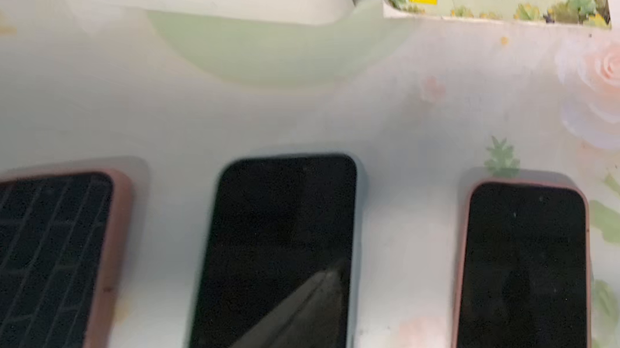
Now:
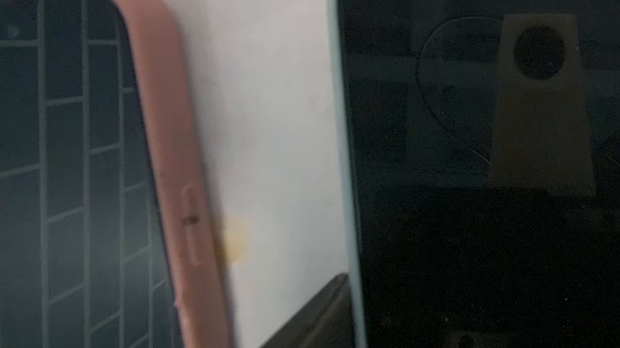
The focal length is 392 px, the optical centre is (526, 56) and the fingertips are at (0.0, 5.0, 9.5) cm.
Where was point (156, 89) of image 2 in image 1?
[116, 220]
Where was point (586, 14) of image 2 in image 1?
[330, 190]
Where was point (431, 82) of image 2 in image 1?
[257, 219]
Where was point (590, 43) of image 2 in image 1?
[329, 201]
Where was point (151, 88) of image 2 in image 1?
[114, 219]
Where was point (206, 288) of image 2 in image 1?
[101, 331]
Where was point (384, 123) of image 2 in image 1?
[230, 238]
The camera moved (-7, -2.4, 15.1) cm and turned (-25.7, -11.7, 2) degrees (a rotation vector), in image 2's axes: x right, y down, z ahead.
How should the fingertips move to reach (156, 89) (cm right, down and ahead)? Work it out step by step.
Same point in image 1: (116, 220)
Lens distortion: small
With the camera's turn undone = (116, 220) rotated by (25.7, 11.7, -2) degrees = (279, 35)
Disparity in x = 279 − 156 = 123 px
Pixels from centre = 279 − 526 = -247 px
Depth = (focal length × move right − pixels from centre × move ahead) / disparity = (392 × (-7) − (-247) × 15.1) / 123 = (-2744 − (-3729.7)) / 123 = 985.7 / 123 = 8.0 cm
Right of the camera = (x − centre x) × depth / focal length = (156 − 526) × 8.0 / 392 = -7.6 cm
Down from the camera = (y − centre y) × depth / focal length = (89 − 56) × 8.0 / 392 = 0.7 cm
Offset = (right, down, depth) − fingertips = (-7.6, 0.7, 8.0) − (0.0, 5.0, 9.5) = (-7.6, -4.3, -1.5) cm
Between the fingers? no
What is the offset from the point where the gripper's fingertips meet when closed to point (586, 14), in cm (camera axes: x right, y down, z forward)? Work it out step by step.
Same point in image 1: (330, 190)
Lens distortion: small
With the camera's turn undone = (330, 190) rotated by (25.7, 11.7, -2) degrees = (431, 10)
Disparity in x = 431 − 586 = -155 px
Pixels from centre = 431 − 526 = -95 px
Depth = (focal length × move right − pixels from centre × move ahead) / disparity = (392 × (-7) − (-95) × 15.1) / (-155) = (-2744 − (-1434.5)) / (-155) = -1309.5 / (-155) = 8.4 cm
Right of the camera = (x − centre x) × depth / focal length = (586 − 526) × 8.4 / 392 = 1.3 cm
Down from the camera = (y − centre y) × depth / focal length = (14 − 56) × 8.4 / 392 = -0.9 cm
Offset = (right, down, depth) − fingertips = (1.3, -0.9, 8.4) − (0.0, 5.0, 9.5) = (1.3, -5.9, -1.1) cm
Between the fingers? no
